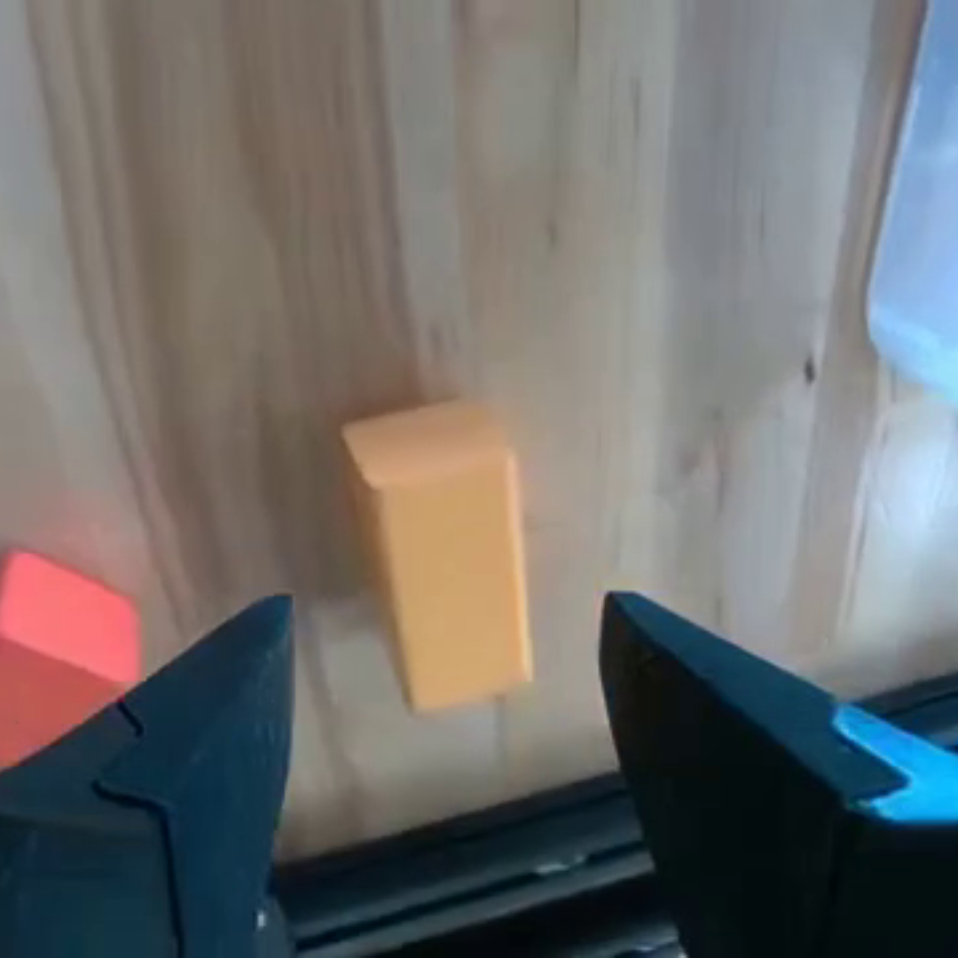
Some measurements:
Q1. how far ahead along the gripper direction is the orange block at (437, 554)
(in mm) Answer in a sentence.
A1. Only counting the approach direction, the orange block at (437, 554) is forward of the fingertip plane by 60 millimeters.

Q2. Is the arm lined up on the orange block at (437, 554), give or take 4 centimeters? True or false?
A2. True.

